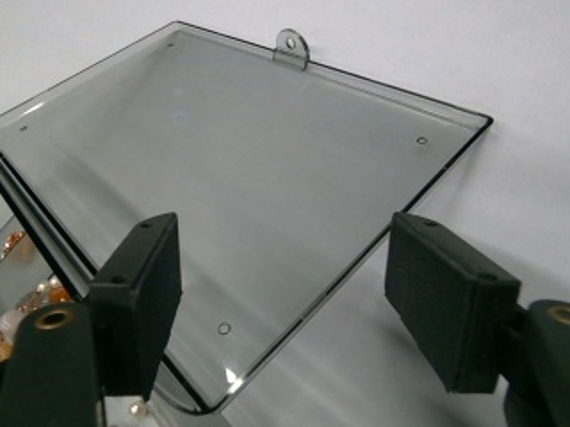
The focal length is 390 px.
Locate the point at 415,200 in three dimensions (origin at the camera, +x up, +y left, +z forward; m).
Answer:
(0.004, -0.043, 0.132)

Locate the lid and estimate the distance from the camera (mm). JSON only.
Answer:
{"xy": [230, 178], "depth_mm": 162}

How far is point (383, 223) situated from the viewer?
0.435ft

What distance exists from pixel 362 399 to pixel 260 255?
5.7 cm

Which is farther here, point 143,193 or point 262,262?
point 143,193

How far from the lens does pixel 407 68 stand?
15.9 centimetres

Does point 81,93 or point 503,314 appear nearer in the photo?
point 503,314

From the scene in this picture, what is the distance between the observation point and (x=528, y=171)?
126 mm

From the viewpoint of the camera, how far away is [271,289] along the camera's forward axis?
5.28 inches

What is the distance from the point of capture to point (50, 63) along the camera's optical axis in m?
0.27

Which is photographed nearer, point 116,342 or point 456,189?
point 116,342

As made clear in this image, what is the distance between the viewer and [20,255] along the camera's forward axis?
0.502 feet

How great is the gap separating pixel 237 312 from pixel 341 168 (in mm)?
65

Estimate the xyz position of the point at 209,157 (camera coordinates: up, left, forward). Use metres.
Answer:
(0.025, 0.034, 0.172)

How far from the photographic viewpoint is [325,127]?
6.24 inches

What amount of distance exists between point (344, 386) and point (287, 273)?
4.0 centimetres

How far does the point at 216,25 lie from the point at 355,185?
13.8cm

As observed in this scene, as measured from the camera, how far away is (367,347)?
0.12m
